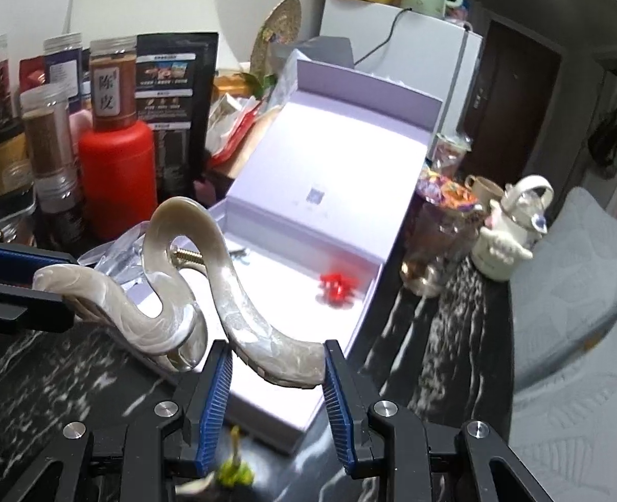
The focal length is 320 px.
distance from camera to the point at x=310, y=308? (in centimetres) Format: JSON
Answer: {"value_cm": 35.7}
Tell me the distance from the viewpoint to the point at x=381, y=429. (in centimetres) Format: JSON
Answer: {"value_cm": 7.1}
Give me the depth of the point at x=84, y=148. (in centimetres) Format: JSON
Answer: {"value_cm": 28.8}
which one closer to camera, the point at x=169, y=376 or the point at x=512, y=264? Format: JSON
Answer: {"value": "point at x=169, y=376"}
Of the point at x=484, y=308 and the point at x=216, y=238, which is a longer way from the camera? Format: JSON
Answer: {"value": "point at x=484, y=308"}
